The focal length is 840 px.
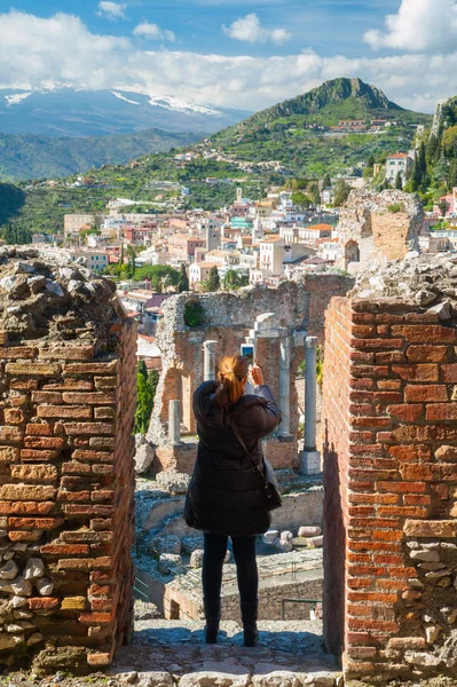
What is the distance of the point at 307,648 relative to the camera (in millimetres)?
5164

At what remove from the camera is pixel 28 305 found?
438 cm

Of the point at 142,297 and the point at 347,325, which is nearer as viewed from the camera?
the point at 347,325

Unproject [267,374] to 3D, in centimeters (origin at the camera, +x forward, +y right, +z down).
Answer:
(2414, 112, 91)

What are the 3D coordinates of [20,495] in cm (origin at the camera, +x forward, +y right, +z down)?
(424, -105, 77)

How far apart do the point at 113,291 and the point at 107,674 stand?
2.11m

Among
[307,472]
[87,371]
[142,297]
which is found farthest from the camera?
[142,297]

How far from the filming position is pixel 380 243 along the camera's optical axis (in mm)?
33906

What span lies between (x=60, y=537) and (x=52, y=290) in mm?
1292

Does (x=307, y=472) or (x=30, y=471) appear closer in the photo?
(x=30, y=471)

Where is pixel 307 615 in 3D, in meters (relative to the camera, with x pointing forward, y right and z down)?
(10.73, 1.01, 3.48)

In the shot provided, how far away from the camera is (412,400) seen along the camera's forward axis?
4242 mm

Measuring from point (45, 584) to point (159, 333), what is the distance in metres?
19.6

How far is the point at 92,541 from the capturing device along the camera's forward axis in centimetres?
424

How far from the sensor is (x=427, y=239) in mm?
59125

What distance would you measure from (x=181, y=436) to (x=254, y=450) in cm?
1829

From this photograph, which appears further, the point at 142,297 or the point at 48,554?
the point at 142,297

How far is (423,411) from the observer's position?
4246 mm

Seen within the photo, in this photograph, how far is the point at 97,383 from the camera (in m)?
4.22

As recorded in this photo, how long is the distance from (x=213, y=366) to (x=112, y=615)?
16.1 meters

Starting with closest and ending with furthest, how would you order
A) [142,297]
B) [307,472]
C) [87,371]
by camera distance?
[87,371]
[307,472]
[142,297]

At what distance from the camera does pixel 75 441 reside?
4.22m

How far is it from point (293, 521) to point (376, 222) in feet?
66.6
